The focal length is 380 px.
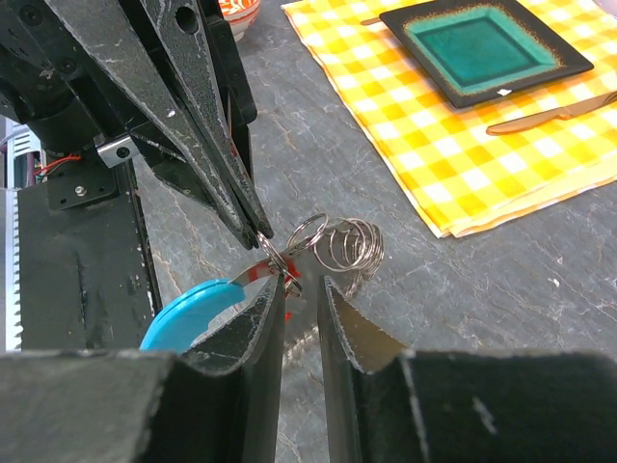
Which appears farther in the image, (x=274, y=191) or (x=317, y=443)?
(x=274, y=191)

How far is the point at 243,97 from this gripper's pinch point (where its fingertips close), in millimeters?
98

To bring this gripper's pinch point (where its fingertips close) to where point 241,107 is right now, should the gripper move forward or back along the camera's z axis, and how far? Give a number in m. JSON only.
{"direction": "forward", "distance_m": 0.037}

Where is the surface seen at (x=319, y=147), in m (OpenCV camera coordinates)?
(0.015, -0.100, 0.441)

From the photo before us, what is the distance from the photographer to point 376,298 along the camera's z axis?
0.346m

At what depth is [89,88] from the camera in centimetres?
16.2

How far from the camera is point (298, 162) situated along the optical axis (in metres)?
0.430

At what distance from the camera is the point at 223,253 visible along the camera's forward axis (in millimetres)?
372

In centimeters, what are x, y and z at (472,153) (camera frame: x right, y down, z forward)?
(18.9, -8.9, 42.6)

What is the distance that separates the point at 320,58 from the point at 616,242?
0.410 meters

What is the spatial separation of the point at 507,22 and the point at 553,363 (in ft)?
2.130

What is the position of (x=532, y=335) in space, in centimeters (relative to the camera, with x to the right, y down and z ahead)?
(19.7, 9.0, 32.6)

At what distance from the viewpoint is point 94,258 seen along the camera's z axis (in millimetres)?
370

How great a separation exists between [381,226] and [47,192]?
14.30 inches

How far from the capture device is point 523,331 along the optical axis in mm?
328

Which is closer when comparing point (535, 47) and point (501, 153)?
point (501, 153)

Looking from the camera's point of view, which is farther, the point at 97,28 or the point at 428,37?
the point at 428,37

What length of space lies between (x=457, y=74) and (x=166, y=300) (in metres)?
0.440

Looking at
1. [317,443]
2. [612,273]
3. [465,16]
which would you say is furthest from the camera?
[465,16]

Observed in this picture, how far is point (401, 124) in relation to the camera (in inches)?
17.70

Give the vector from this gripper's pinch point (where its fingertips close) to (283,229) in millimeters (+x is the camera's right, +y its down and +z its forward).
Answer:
(-21, -24, 237)

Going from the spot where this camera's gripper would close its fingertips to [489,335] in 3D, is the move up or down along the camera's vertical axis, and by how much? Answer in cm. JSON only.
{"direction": "down", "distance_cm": 6.9}

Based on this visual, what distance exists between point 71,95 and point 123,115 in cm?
29.4

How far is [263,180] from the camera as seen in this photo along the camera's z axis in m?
0.418

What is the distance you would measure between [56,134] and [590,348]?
1.820ft

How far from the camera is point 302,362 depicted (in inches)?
12.52

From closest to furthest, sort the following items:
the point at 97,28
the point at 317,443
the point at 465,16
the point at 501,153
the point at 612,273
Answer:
the point at 97,28 < the point at 317,443 < the point at 612,273 < the point at 501,153 < the point at 465,16
